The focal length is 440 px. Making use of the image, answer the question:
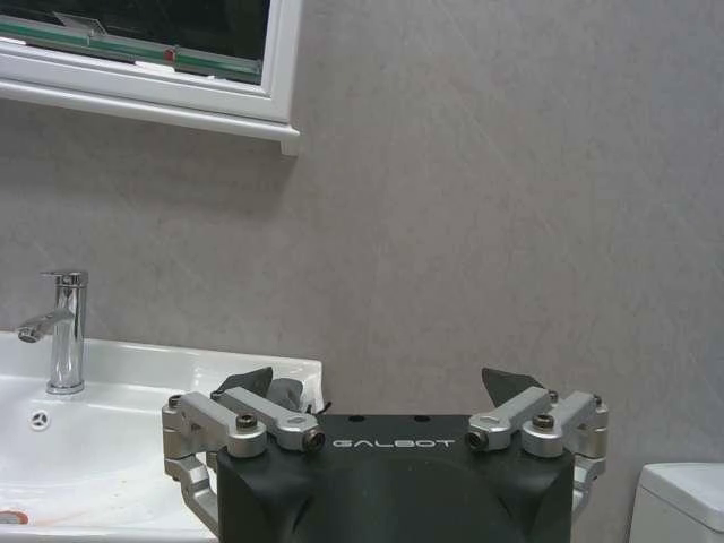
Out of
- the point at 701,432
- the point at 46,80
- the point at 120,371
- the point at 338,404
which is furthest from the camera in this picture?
the point at 701,432

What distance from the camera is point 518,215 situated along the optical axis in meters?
0.850

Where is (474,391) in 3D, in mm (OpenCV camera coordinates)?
(230, 227, 850)

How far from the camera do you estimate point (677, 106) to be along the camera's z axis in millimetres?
889

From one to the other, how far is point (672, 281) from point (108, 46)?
1118 mm

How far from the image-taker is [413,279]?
826 millimetres

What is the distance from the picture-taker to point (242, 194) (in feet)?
2.554

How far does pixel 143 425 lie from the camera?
64.4 cm

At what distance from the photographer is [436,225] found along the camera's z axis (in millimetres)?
829

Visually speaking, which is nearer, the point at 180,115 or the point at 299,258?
the point at 180,115

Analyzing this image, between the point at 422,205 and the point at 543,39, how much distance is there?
405 mm

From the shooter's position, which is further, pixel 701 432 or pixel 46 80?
pixel 701 432

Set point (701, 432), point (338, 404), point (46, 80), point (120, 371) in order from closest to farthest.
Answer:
1. point (46, 80)
2. point (120, 371)
3. point (338, 404)
4. point (701, 432)

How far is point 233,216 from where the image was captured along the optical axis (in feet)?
2.551

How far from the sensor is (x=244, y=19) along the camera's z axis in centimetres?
69.0

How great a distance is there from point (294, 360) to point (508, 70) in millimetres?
677

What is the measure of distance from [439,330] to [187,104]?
0.575 m

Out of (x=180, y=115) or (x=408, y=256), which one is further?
(x=408, y=256)

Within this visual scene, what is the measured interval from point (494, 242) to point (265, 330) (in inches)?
18.18

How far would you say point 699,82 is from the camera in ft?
2.931

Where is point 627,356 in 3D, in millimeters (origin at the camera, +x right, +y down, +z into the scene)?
(555, 168, 892)

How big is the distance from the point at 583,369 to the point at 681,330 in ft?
0.769

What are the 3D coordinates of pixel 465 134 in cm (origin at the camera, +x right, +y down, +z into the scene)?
(20.8, -26.6, 83.0)
